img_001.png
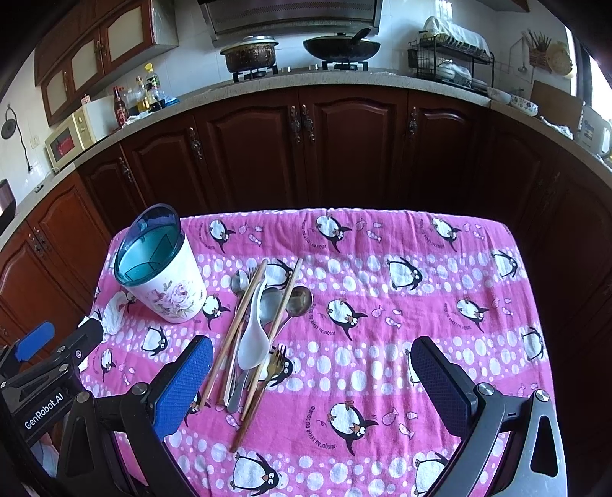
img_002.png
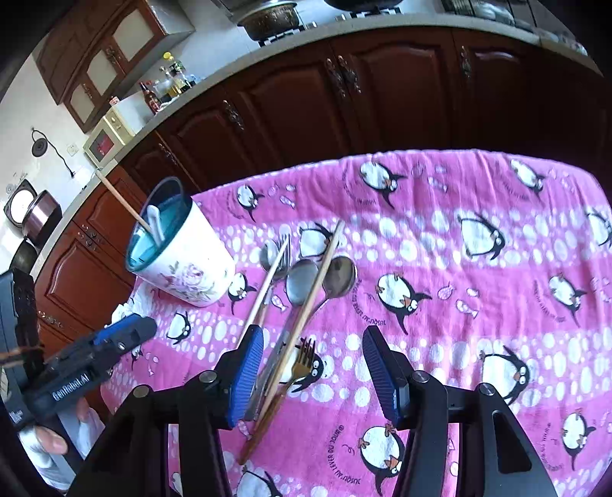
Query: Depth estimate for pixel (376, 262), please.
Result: 23.5 centimetres
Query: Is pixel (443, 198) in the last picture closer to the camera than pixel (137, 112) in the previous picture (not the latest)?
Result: Yes
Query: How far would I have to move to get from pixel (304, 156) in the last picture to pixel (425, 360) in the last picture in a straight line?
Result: 86.8 centimetres
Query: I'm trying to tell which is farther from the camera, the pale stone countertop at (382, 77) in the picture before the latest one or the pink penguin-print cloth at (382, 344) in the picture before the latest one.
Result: The pale stone countertop
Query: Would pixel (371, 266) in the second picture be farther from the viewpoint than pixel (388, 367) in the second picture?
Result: Yes
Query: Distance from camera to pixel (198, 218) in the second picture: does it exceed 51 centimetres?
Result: No
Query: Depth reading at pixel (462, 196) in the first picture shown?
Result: 92.8 centimetres
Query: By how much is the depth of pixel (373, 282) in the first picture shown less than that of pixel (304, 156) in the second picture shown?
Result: 51.6 centimetres
